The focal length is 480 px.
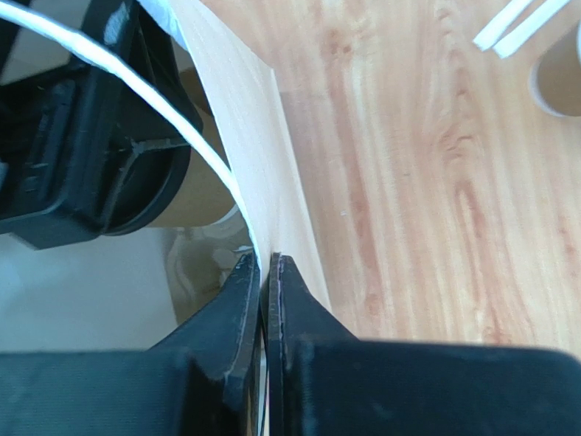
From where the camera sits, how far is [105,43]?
0.450ft

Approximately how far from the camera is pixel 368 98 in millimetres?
425

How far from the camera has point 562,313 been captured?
0.429 metres

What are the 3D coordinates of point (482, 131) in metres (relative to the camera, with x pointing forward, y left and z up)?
(0.430, -0.170, 0.077)

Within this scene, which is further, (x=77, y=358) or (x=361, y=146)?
(x=361, y=146)

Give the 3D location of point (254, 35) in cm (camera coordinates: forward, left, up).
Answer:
(42.2, 3.2, 16.4)

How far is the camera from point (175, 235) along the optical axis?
388 mm

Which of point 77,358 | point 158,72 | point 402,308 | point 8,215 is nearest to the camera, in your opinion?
point 77,358

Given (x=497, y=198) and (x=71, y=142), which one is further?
(x=497, y=198)

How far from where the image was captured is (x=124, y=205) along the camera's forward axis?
209 mm

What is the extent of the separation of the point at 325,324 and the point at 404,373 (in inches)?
2.25

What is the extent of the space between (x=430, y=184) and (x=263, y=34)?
0.654 feet

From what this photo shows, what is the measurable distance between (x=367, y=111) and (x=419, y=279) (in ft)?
0.510

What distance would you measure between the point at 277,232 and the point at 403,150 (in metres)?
0.306

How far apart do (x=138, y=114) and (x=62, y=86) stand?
0.133ft

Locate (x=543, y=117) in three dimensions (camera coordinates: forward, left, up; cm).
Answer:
(43.3, -22.5, 9.0)

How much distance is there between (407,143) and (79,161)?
1.165 ft

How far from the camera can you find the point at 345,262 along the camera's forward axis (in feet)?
1.380

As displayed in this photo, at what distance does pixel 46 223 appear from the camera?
0.349 feet

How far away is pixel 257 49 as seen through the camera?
0.422m

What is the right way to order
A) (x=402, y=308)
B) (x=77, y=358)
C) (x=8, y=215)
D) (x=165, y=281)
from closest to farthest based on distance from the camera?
(x=77, y=358)
(x=8, y=215)
(x=165, y=281)
(x=402, y=308)

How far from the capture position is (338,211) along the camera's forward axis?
0.421 meters

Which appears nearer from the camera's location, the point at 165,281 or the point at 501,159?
the point at 165,281
